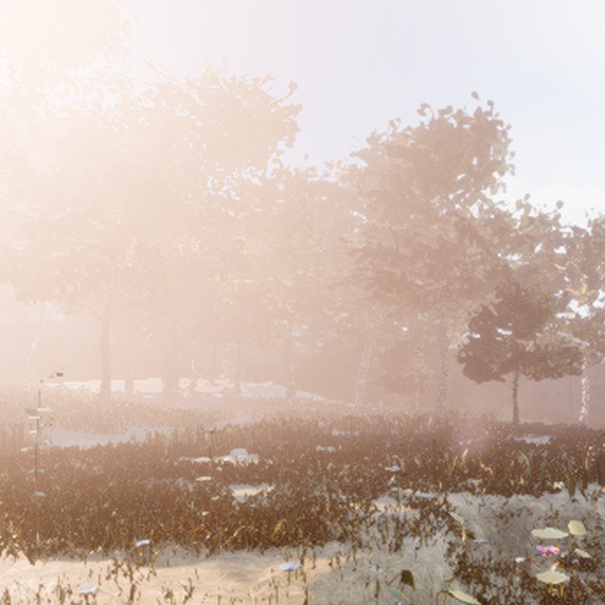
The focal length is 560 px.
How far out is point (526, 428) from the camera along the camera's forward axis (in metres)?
35.9

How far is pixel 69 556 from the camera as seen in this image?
8.68 meters

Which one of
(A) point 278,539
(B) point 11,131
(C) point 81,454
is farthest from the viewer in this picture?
(B) point 11,131

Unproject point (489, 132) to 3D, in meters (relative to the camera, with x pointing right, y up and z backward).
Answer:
(15.81, 14.05, -46.56)

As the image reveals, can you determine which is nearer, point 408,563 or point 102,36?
point 408,563

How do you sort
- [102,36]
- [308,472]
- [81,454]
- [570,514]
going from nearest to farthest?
[570,514], [308,472], [81,454], [102,36]

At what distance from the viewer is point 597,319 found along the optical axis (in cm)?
4854

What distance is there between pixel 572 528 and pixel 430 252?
39.2m

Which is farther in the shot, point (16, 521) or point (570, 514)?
point (570, 514)

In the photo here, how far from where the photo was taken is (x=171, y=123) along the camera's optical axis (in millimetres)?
54381

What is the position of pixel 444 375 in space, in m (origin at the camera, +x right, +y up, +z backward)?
(12.79, -6.61, -48.97)

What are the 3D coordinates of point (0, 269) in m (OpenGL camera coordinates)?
(-23.39, 2.37, -46.63)

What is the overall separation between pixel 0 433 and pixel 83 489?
57.4ft

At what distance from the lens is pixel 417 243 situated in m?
43.2

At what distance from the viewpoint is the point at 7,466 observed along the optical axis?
18.8 m

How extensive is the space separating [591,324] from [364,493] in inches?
1695

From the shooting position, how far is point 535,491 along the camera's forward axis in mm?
12476

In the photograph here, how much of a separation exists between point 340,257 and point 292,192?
76.3ft

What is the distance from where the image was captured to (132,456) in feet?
68.4

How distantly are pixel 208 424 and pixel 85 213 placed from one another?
748 inches

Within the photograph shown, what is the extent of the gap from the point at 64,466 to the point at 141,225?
32.7m

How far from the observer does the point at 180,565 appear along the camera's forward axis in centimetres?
801

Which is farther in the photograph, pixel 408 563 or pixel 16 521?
pixel 16 521
